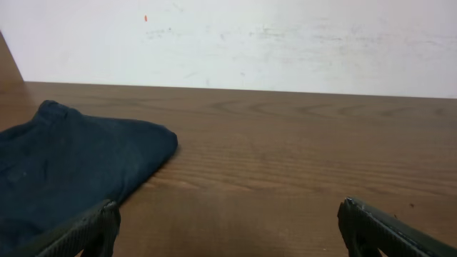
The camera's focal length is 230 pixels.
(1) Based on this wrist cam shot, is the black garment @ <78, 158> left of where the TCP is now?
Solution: Yes.
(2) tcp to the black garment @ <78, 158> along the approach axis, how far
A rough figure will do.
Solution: About 18 cm.
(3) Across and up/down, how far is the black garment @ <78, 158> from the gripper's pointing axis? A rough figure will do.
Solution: 20 cm left / 9 cm down.
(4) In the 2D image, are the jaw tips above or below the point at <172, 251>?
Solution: Above.
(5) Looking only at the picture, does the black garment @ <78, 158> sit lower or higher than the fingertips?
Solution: Higher.
